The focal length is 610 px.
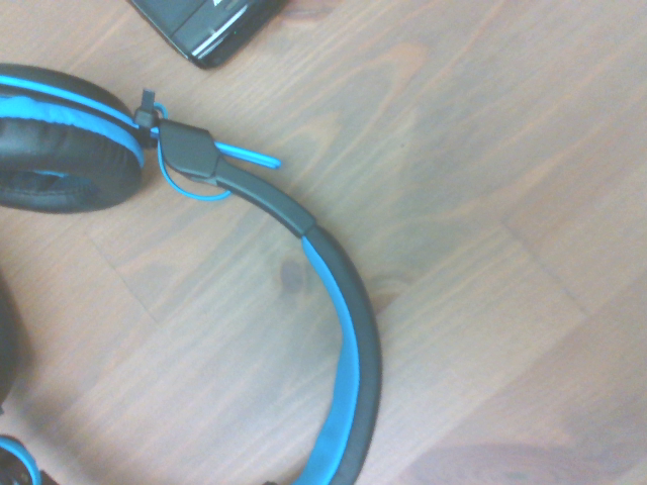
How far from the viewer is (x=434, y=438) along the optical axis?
0.695 feet

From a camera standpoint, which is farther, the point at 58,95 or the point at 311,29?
the point at 311,29

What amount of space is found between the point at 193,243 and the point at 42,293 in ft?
0.20

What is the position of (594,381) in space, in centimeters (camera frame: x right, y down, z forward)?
(9.1, 4.6, 20.8)

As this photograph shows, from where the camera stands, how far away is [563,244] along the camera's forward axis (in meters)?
0.21

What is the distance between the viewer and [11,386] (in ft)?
0.72

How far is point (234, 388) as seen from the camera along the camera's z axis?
0.22 meters

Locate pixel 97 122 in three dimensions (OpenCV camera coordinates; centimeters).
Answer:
(-6.4, -3.5, 17.6)

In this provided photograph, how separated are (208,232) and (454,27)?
115 mm

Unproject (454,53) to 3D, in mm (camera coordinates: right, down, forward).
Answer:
(46, -68, 219)

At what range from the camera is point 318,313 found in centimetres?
21.8

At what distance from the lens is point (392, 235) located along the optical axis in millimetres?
217

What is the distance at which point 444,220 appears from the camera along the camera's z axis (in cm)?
21.5

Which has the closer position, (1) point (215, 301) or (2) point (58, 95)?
(2) point (58, 95)

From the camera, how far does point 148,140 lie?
196 millimetres

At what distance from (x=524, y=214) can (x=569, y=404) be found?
6.6 centimetres

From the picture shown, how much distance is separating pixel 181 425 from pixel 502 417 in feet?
0.37

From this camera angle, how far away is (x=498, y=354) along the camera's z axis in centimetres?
21.1

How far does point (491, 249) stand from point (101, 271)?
0.14m

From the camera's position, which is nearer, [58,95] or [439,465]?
[58,95]

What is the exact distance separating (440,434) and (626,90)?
5.29 inches
